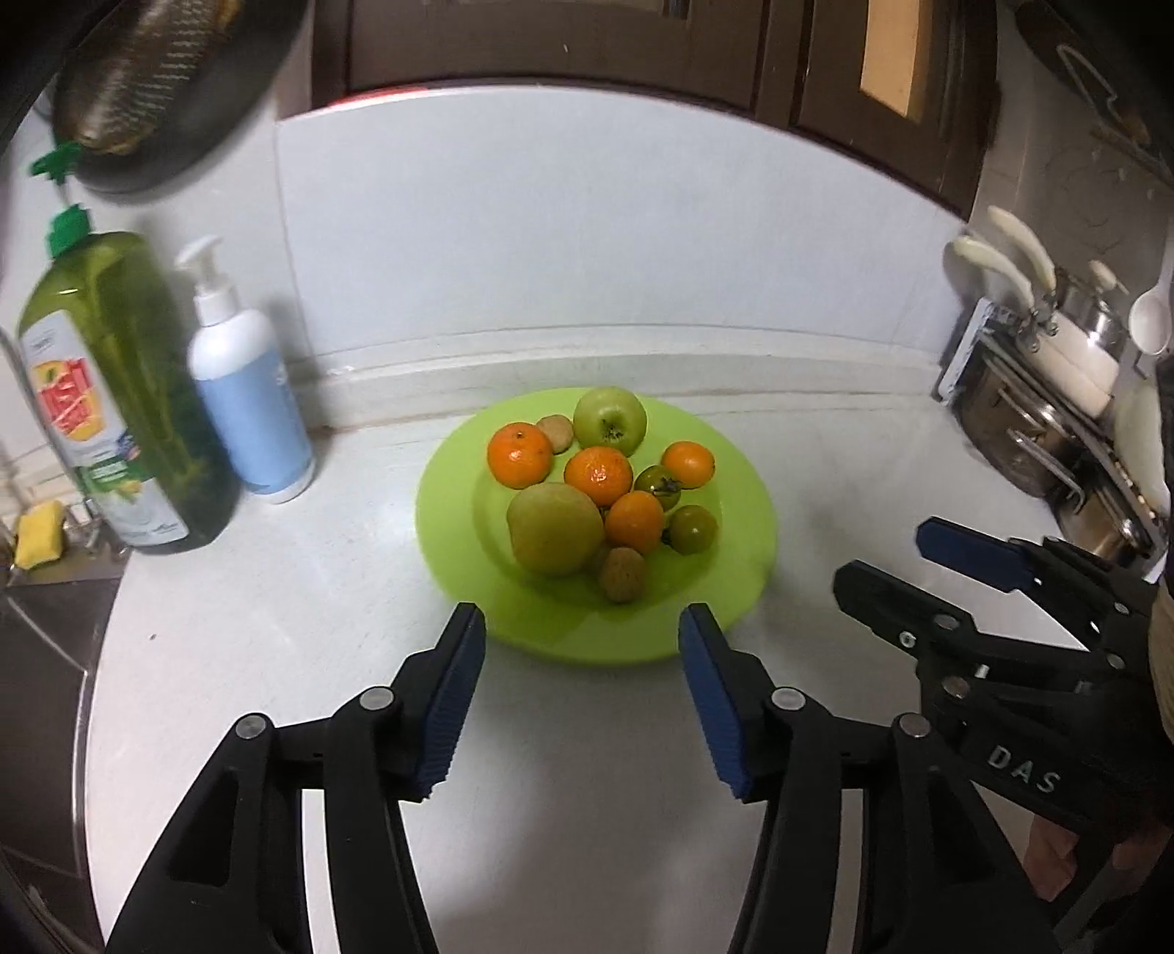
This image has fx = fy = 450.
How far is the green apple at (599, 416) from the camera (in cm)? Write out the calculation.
True span ≈ 5.0 cm
Edges: (574, 412), (646, 426)
Apparent span = √((646 - 574)² + (426 - 412)²) = 73 px
Depth = focal length · true span / apparent span = 450 · 5.0 / 73 = 30.8 cm
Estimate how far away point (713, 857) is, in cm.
15.0
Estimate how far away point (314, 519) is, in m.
0.27
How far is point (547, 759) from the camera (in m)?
0.18
